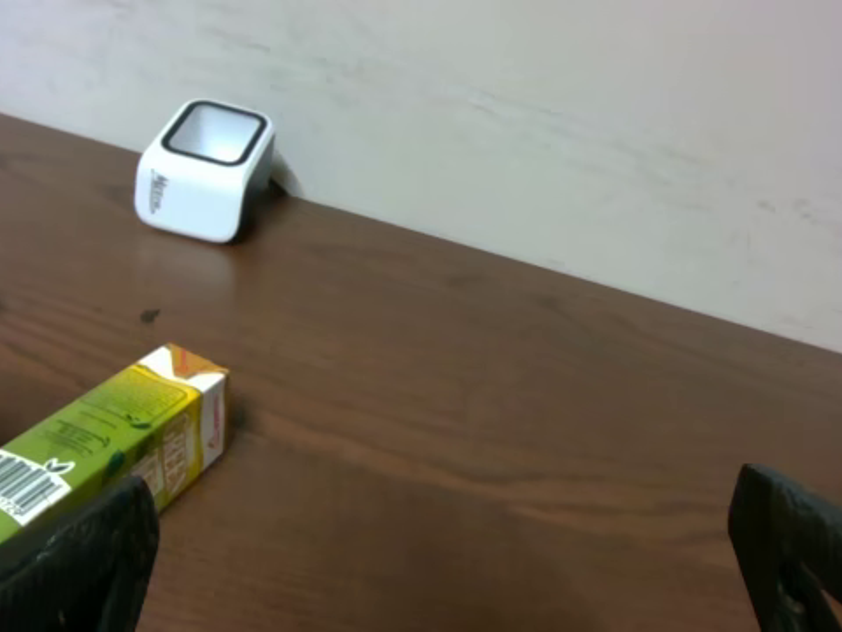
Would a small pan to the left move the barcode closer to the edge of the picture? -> No
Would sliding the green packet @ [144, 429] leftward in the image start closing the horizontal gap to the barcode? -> Yes
